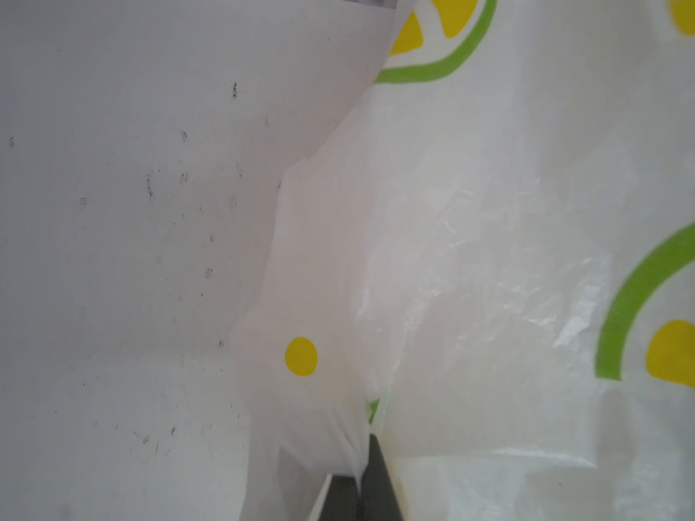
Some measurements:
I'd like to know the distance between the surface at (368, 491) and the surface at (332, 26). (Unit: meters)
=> 0.319
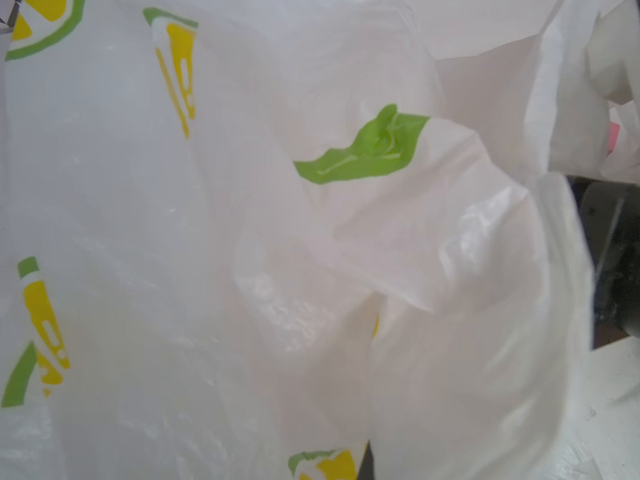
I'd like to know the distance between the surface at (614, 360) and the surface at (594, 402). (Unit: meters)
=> 0.034
